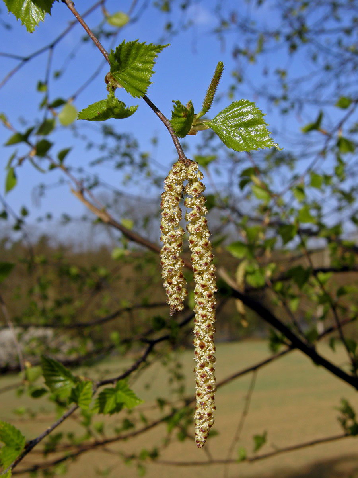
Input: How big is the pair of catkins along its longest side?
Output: 0.072 metres
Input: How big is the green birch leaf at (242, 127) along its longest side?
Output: 0.019 metres
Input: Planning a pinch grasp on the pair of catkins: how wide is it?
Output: 0.012 metres
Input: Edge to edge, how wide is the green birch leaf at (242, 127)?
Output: 0.013 metres
